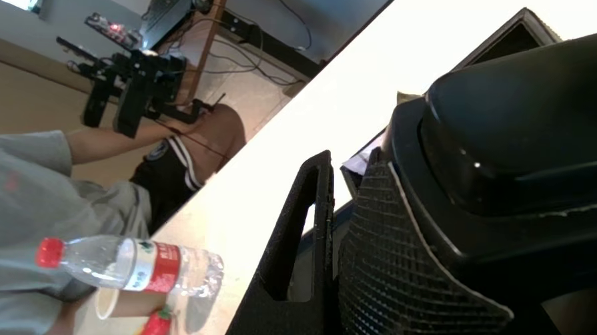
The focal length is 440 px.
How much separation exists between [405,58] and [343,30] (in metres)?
1.614

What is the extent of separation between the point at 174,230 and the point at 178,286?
20.8 cm

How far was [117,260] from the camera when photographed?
0.520 meters

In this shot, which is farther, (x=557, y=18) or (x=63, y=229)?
(x=63, y=229)

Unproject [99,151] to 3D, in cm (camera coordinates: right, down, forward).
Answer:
(-59.1, -4.6, 134.9)

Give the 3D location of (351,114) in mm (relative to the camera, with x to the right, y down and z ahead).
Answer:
(59, -58, 471)

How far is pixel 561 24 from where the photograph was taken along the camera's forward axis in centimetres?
31.2

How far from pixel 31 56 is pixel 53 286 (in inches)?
93.91

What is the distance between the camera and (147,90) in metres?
1.097

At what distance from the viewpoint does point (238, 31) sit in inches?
56.11

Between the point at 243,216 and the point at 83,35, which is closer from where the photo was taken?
the point at 243,216

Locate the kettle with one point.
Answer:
(577,118)

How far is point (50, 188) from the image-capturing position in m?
1.188

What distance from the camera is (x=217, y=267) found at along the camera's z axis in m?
0.594

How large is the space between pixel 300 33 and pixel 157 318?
146.8cm

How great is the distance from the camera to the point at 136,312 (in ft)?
2.111

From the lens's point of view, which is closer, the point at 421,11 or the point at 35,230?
the point at 421,11

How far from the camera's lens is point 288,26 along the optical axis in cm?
181.6
